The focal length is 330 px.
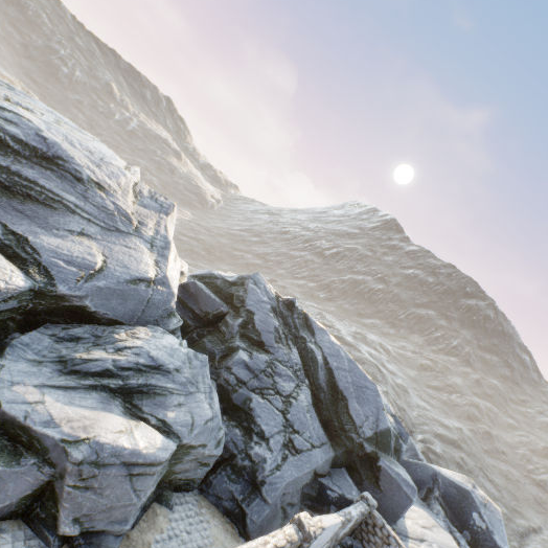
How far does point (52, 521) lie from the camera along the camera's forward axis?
7634 millimetres

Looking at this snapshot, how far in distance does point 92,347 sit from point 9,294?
2787 millimetres

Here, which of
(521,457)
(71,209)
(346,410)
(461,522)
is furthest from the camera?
(521,457)

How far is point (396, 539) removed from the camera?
40.9 ft

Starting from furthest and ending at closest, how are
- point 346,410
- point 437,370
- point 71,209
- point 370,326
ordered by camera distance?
1. point 370,326
2. point 437,370
3. point 346,410
4. point 71,209

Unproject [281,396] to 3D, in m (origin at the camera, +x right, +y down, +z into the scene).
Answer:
(0.39, 5.68, 14.96)

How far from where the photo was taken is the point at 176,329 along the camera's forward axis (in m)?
15.3

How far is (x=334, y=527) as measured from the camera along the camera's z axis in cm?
1044

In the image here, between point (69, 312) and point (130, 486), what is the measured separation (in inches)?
241

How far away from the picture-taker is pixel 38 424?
7921 millimetres

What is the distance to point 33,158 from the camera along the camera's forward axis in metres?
13.8

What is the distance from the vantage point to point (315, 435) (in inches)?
571

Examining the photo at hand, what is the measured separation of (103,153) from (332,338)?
15.7 m

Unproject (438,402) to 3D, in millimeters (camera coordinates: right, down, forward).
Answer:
(27123, 21226, 52404)

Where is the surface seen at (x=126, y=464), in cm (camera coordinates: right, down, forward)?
(-373, 488, 838)

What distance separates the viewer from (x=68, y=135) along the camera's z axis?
54.0 ft

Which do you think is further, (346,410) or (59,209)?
(346,410)

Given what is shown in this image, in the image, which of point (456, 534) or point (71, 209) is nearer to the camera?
point (71, 209)

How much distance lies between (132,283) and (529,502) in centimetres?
5412

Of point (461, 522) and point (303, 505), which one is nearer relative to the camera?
point (303, 505)

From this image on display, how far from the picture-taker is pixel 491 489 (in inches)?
1433

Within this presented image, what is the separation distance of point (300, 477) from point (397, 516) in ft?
20.7

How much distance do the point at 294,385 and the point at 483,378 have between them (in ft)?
238
